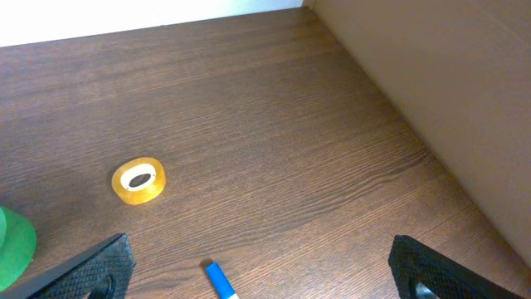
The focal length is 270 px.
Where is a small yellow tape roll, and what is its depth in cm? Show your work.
Pixel: (135, 193)
Endpoints: (114, 189), (163, 173)
Apparent size = sqrt((163 - 114)^2 + (189 - 173)^2) = 52 px
Actual size: about 5.7 cm
Depth = focal length * actual size / apparent size = 270 * 5.7 / 52 = 29.6 cm
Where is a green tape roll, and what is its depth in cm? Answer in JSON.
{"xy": [17, 231], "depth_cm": 25.8}
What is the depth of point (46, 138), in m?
0.342
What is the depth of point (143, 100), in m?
0.398
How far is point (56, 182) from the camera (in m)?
0.316
